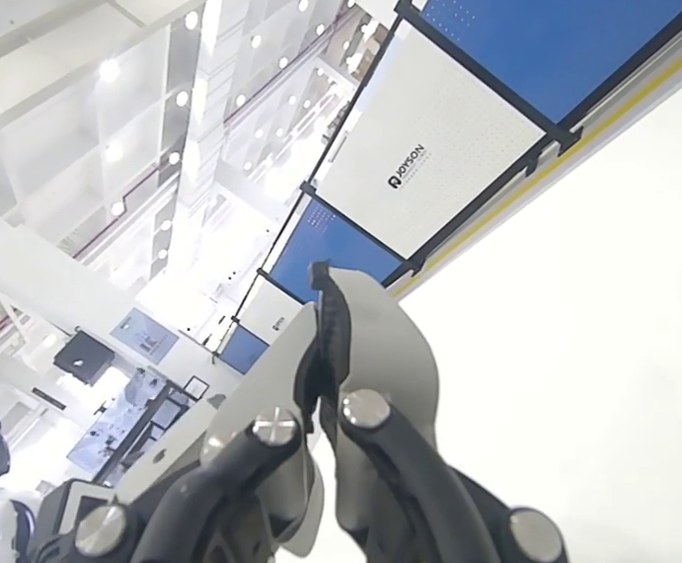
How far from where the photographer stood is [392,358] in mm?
115

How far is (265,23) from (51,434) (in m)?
8.617

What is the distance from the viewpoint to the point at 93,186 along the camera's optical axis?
26.103ft

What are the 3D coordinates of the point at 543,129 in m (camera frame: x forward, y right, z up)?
(2.385, 1.051, 0.769)

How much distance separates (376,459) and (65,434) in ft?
29.583

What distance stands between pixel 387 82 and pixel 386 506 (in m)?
2.725

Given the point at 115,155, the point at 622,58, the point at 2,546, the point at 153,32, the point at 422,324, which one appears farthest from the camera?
the point at 115,155

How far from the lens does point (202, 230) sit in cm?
839.9

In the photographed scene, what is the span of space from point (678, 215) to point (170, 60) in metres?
9.168

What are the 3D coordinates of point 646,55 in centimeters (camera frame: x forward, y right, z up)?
(201.7, 131.7, 95.7)

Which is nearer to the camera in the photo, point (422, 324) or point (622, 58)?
point (422, 324)

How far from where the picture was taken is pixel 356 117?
9.092ft

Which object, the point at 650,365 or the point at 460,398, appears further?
the point at 460,398

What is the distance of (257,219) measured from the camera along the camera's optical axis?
8541 millimetres

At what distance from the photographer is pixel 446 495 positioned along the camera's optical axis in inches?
3.09

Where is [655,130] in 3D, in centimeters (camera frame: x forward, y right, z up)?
(37.4, 25.4, 11.9)

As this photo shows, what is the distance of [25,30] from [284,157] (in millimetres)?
4314

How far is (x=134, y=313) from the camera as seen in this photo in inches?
225.21

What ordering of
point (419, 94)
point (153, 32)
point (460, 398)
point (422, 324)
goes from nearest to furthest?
point (460, 398)
point (422, 324)
point (419, 94)
point (153, 32)

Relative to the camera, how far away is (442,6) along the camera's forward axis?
7.248 feet

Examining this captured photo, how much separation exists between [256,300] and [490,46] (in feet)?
10.450

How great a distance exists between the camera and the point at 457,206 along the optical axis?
9.530 ft

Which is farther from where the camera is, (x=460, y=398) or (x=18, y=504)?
(x=18, y=504)
